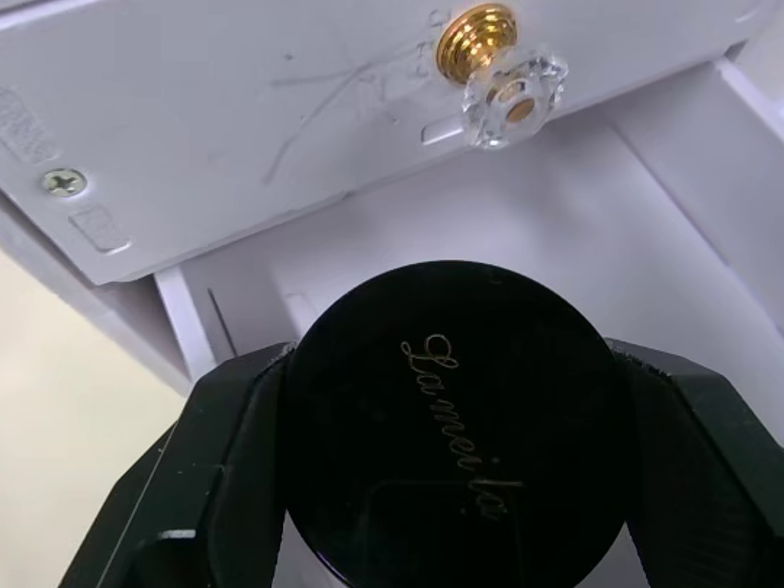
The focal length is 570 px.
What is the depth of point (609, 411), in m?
0.079
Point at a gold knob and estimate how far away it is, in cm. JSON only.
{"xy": [475, 37], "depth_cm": 9.1}
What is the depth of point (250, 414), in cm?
6.8
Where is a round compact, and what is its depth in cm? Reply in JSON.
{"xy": [459, 447], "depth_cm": 7.8}
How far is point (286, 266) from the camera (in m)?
0.144
